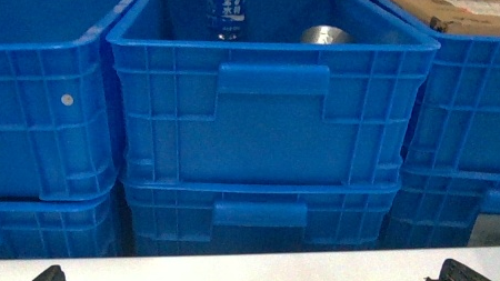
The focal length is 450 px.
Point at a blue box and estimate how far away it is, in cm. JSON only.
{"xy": [268, 109], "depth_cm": 44.4}
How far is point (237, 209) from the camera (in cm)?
48.9
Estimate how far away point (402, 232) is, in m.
0.574
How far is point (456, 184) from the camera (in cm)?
52.9
